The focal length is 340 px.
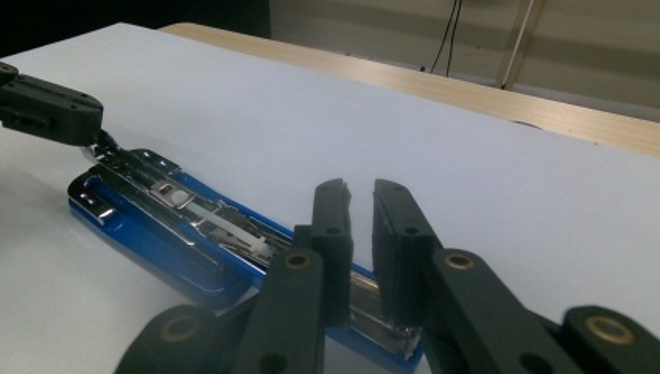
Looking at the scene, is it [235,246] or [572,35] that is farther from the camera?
[572,35]

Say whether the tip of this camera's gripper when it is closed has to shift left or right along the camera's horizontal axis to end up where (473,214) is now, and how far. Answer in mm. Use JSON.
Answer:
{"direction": "right", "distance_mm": 75}

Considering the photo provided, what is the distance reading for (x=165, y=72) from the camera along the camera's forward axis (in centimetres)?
35.3

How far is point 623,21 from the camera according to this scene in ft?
3.360

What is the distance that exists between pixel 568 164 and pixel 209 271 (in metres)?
0.235

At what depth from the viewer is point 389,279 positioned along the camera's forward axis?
8.1 cm

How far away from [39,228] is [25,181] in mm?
56

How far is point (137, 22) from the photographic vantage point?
2.735 feet

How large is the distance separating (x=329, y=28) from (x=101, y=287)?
1.449 metres

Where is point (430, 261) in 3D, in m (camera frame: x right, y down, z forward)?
(0.022, 0.016, 0.073)

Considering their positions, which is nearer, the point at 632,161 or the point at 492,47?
the point at 632,161

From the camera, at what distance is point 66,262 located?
0.575 feet

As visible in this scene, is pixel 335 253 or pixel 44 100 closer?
pixel 335 253

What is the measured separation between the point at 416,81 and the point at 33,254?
0.356 m

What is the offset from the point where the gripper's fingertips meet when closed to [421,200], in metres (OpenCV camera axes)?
(0.047, -0.001, 0.092)

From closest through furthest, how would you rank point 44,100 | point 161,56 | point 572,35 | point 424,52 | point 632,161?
point 44,100 → point 632,161 → point 161,56 → point 572,35 → point 424,52

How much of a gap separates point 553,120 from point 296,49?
0.314 meters

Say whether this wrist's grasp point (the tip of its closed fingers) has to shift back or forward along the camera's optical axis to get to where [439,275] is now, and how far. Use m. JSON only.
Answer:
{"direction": "back", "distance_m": 0.045}

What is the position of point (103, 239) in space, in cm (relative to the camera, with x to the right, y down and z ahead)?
(-12.5, 2.9, 18.7)

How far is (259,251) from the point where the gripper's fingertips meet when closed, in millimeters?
49

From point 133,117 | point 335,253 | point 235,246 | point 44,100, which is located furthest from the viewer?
point 133,117

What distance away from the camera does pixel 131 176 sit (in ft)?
0.589

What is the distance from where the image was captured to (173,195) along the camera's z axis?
0.543ft

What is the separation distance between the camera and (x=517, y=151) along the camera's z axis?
0.238m

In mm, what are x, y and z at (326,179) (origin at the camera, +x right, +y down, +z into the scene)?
(-2, -5, 220)

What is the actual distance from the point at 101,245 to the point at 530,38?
1380 mm

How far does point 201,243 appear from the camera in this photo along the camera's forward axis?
14.9 centimetres
